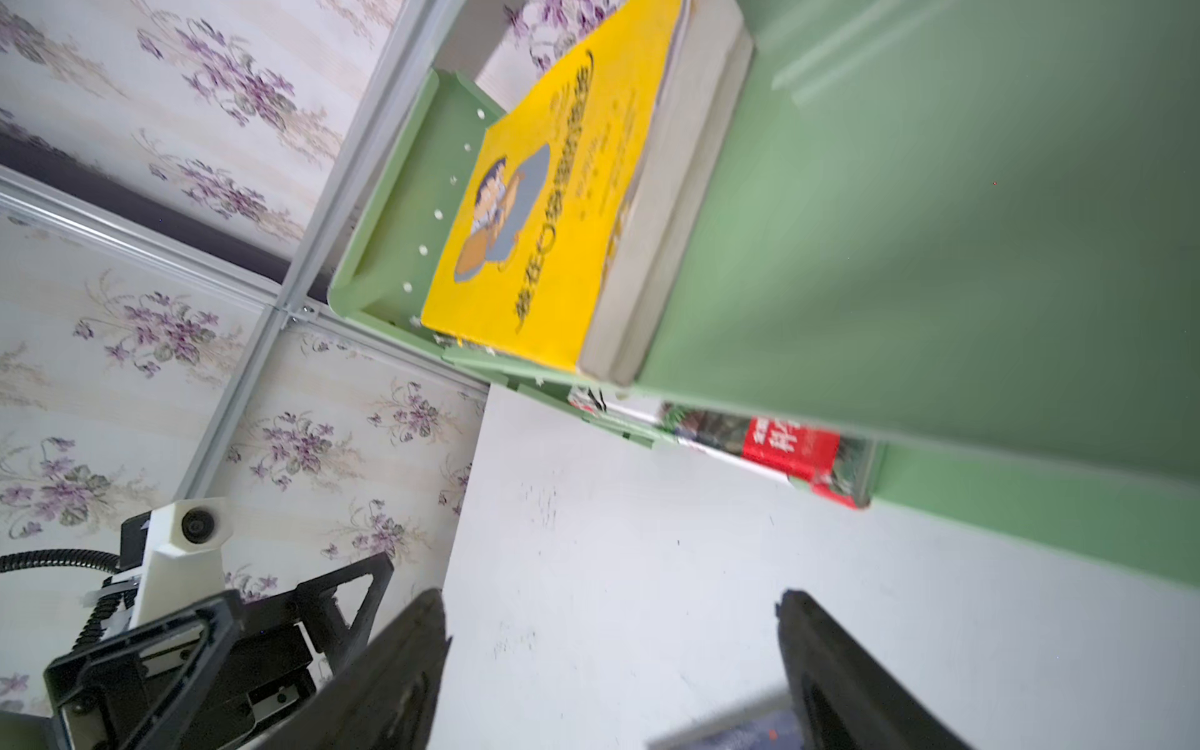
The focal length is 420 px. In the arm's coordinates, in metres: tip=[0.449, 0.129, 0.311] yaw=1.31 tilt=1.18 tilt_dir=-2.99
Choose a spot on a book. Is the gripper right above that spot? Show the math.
Book: at (560, 261)
Where the gripper would land: (930, 637)
Gap right in the image ≈ -0.021 m
Gap up in the image ≈ 0.114 m
Image right, in the arm's axes = (cos(yaw), sin(yaw)) = (cos(1.31), sin(1.31)) = (0.258, 0.966)
Image up, in the arm's axes = (-sin(yaw), cos(yaw)) = (-0.966, 0.258)
Move = gap right × image right + gap up × image up = -0.021 × (0.258, 0.966) + 0.114 × (-0.966, 0.258) = (-0.116, 0.009) m
New position = tip + move = (0.449, 0.129) + (-0.116, 0.009) = (0.333, 0.138) m
Length of the move = √((-0.116)² + 0.009²) = 0.116 m
Lined up (within 0.02 m)? 0.116 ≥ 0.02, so no
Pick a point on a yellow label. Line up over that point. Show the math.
Yellow label: at (519, 277)
Where the gripper would land: (930, 637)
Gap right in the image ≈ -0.053 m
Gap up in the image ≈ 0.128 m
Image right, in the arm's axes = (cos(yaw), sin(yaw)) = (cos(1.31), sin(1.31)) = (0.258, 0.966)
Image up, in the arm's axes = (-sin(yaw), cos(yaw)) = (-0.966, 0.258)
Move = gap right × image right + gap up × image up = -0.053 × (0.258, 0.966) + 0.128 × (-0.966, 0.258) = (-0.137, -0.018) m
New position = tip + move = (0.449, 0.129) + (-0.137, -0.018) = (0.312, 0.111) m
Length of the move = √((-0.137)² + (-0.018)²) = 0.138 m
Lined up before moving (within 0.02 m)? 0.138 ≥ 0.02, so no
